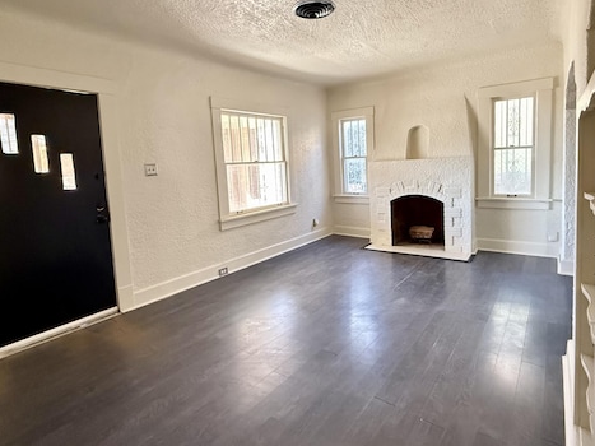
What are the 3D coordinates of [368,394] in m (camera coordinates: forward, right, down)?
(2.01, 0.39, 0.94)

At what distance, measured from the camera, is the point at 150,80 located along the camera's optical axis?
3.22 metres

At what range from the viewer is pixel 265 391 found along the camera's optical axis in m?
2.07

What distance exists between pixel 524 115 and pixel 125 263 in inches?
185

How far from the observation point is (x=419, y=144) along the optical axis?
4869 mm

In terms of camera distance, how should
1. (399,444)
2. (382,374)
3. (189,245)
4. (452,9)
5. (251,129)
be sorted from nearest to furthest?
1. (399,444)
2. (382,374)
3. (452,9)
4. (189,245)
5. (251,129)

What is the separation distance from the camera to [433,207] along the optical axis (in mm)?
5114

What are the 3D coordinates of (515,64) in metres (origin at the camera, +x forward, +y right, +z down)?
(3.91, 2.58, -1.89)

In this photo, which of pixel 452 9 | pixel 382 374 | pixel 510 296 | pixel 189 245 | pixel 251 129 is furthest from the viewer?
pixel 251 129

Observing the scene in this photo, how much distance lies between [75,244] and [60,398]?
124 cm

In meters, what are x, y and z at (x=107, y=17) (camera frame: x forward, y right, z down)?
(2.49, -1.44, -1.57)

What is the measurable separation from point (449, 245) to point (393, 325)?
218 centimetres

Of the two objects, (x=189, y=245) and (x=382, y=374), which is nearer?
(x=382, y=374)

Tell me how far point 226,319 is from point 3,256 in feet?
5.51

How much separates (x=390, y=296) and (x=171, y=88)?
9.69 feet

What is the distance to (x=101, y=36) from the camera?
282 cm

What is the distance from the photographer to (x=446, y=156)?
441cm

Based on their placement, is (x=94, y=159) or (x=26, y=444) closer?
(x=26, y=444)

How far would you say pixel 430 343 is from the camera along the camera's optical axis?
247 centimetres

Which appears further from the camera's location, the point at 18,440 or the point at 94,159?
the point at 94,159

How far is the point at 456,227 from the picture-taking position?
4373 mm

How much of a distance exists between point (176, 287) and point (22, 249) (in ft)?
4.52

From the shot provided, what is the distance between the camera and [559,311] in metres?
2.80
